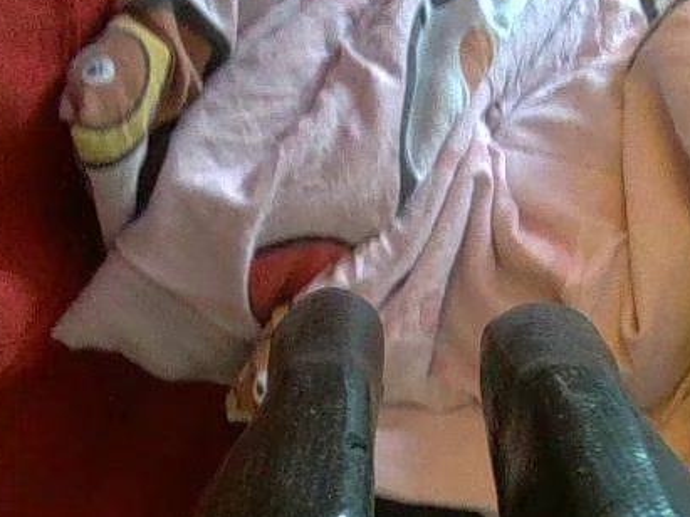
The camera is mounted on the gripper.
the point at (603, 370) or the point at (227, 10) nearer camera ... point at (603, 370)
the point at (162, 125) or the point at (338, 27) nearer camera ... point at (162, 125)
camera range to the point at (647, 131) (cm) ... 31
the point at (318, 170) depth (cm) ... 30
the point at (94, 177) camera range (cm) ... 27
